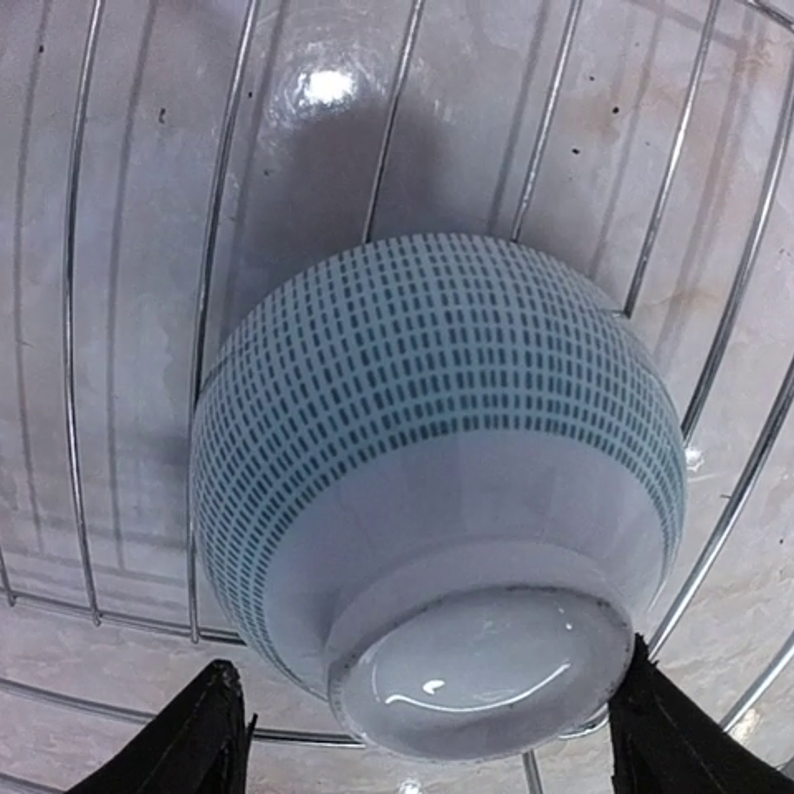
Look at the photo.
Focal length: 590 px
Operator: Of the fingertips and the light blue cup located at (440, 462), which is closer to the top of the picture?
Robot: the light blue cup located at (440, 462)
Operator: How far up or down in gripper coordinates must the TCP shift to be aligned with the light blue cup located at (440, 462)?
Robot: 4.4 centimetres up
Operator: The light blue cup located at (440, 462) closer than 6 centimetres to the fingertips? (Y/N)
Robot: Y
